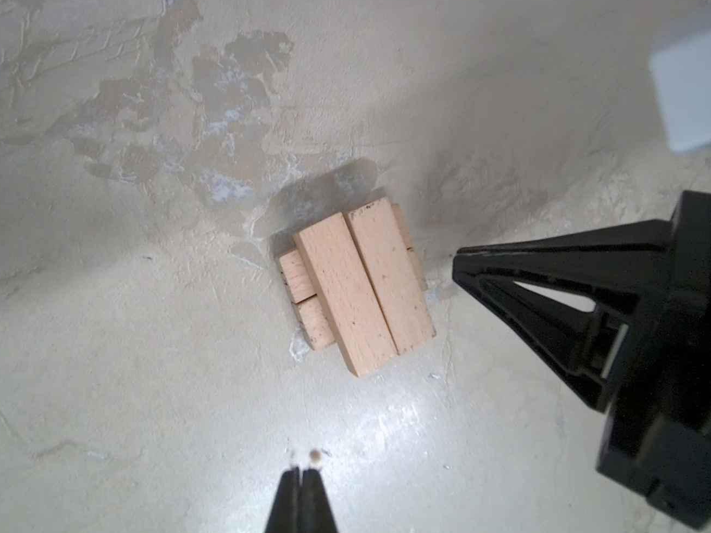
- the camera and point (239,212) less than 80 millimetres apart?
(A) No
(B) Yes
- A
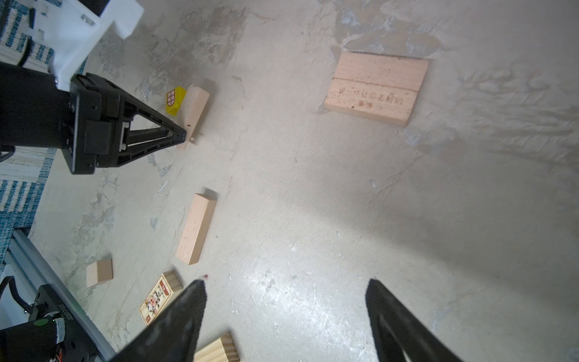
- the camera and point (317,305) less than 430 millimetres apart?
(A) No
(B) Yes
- B
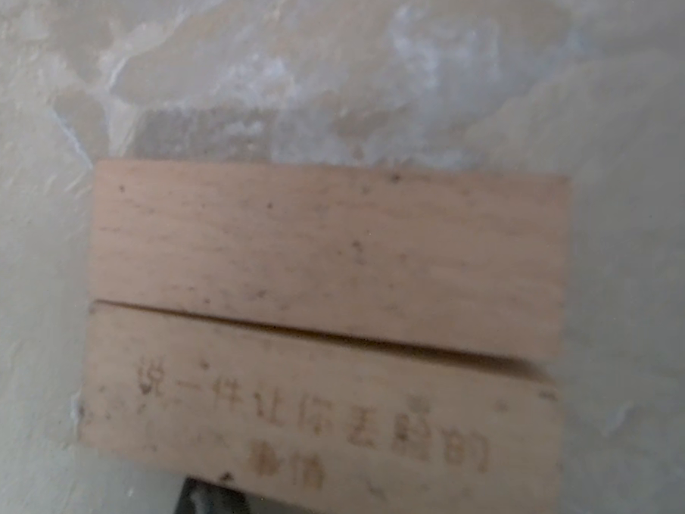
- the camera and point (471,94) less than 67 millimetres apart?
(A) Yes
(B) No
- B
